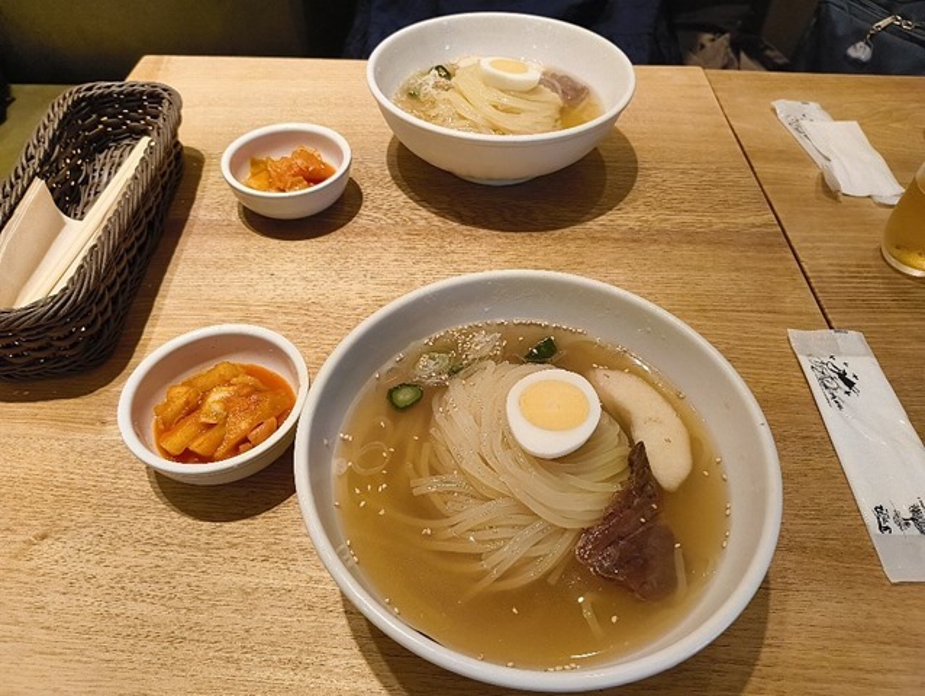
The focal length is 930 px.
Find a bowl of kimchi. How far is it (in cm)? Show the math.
Position in the image: (215, 403)
Edges: (122, 438), (306, 367)
Apparent span = √((306 − 122)² + (438 − 367)²) = 197 px
Real span ≈ 9.7 cm
Depth = focal length × real span / apparent span = 930 × 9.7 / 197 = 45.8 cm
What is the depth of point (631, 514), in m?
0.407
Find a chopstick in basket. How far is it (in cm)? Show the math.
Position in the image: (86, 231)
Edges: (21, 306), (150, 138)
Apparent span = √((150 − 21)² + (306 − 138)²) = 212 px
Real span ≈ 12.1 cm
Depth = focal length × real span / apparent span = 930 × 12.1 / 212 = 53.1 cm
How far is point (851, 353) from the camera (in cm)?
52.0
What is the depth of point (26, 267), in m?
0.514
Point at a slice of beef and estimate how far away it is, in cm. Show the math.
Position in the image: (632, 537)
Edges: (634, 445), (635, 595)
Apparent span = √((635 − 634)² + (595 − 445)²) = 150 px
Real span ≈ 6.5 cm
Depth = focal length × real span / apparent span = 930 × 6.5 / 150 = 40.3 cm
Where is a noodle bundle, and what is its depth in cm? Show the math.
Position in the image: (511, 483)
Edges: (435, 399), (569, 553)
Apparent span = √((569 − 435)² + (553 − 399)²) = 204 px
Real span ≈ 9.3 cm
Depth = focal length × real span / apparent span = 930 × 9.3 / 204 = 42.4 cm
